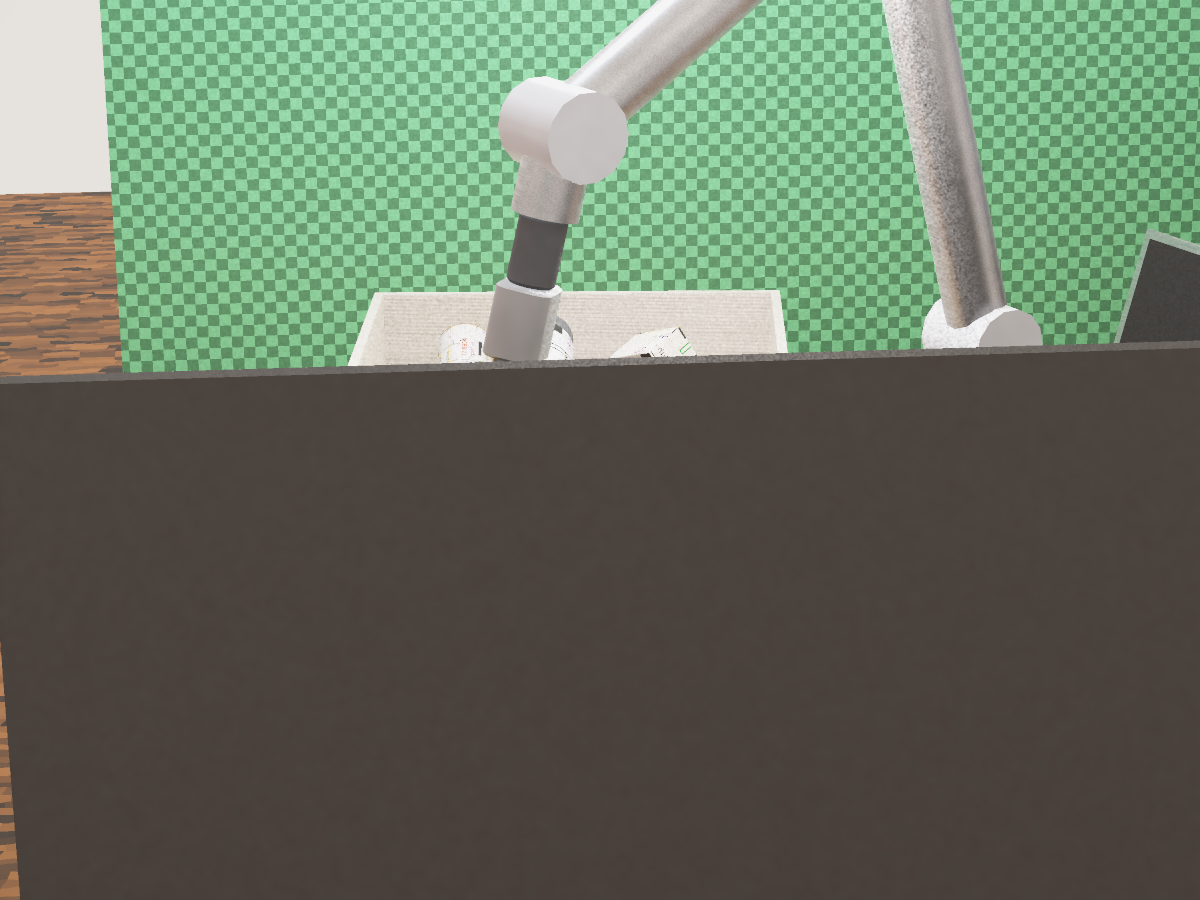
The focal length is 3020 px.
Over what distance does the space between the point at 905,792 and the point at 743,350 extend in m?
0.736

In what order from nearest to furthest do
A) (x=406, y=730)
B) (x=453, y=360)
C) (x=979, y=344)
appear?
(x=406, y=730) < (x=979, y=344) < (x=453, y=360)

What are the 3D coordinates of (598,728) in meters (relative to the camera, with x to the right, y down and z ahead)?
(-0.001, 0.214, 2.322)

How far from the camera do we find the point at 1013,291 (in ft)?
10.907

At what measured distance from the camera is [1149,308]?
3.038 m

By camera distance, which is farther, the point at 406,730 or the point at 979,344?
the point at 979,344

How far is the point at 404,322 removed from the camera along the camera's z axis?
2.986 meters

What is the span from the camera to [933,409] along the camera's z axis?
7.421 ft

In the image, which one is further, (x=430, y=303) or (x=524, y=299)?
(x=430, y=303)

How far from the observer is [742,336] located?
117.42 inches

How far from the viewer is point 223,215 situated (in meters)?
3.239

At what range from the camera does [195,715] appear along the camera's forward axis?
7.535 ft

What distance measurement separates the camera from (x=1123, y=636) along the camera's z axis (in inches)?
91.67

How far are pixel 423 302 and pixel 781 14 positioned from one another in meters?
0.540

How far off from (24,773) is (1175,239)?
1.325 metres

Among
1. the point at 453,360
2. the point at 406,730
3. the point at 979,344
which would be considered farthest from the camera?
the point at 453,360

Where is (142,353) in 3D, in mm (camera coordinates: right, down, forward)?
(-497, -105, 3280)

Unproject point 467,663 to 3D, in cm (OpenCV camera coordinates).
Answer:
(-10.1, 16.3, 229.9)

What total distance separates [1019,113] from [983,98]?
43 mm

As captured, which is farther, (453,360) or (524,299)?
(453,360)

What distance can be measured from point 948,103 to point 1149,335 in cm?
54.6

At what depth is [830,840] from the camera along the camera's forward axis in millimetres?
2364

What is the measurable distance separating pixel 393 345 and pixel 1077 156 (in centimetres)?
80.9
